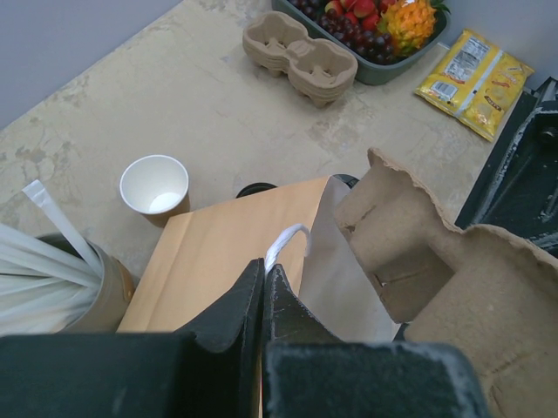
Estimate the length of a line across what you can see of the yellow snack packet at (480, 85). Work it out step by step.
Real span ≈ 15.9 cm
Opposite edges: (442, 60), (510, 105)
Span in the image = √((510 - 442)² + (105 - 60)²) = 82 px
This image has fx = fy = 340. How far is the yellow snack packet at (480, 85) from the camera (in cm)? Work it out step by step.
Distance = focal length · real span / span in the image = 340 · 15.9 / 82 = 65.9 cm
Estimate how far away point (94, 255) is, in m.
0.35
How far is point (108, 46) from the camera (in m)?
0.64
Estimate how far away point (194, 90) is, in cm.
62.7
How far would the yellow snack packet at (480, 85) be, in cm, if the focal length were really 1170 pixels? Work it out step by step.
Distance = focal length · real span / span in the image = 1170 · 15.9 / 82 = 226.9 cm
